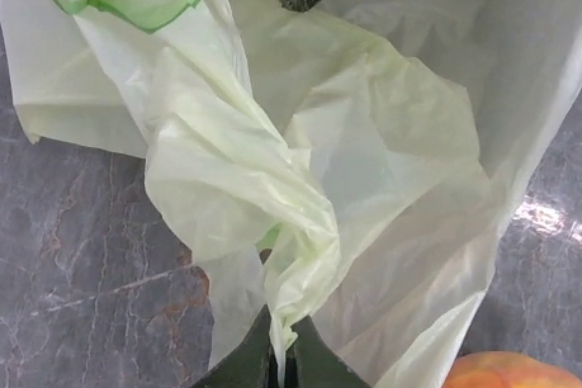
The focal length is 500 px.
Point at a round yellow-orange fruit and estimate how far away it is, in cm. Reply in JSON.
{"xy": [490, 379], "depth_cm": 18.7}
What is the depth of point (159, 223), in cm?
26.0
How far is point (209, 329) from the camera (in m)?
0.26
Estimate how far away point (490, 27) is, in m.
0.26
